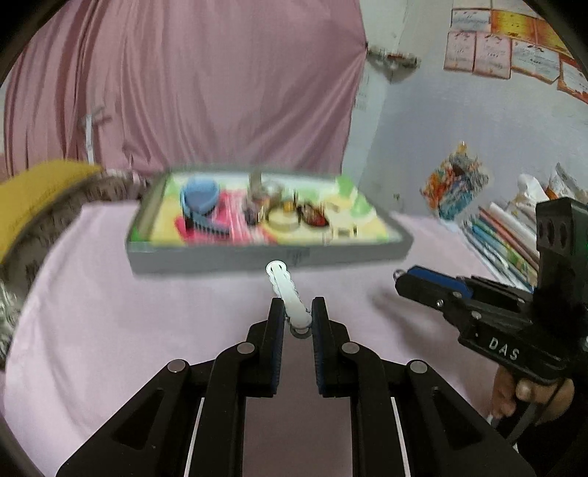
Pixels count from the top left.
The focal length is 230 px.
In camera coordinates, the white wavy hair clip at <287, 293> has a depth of 13.2 cm.
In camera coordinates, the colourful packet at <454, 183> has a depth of 82.0 cm.
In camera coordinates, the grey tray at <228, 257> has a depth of 19.9 cm.
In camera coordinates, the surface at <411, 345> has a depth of 18.7 cm.
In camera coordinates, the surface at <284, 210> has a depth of 33.3 cm.
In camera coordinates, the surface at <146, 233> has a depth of 22.4 cm.
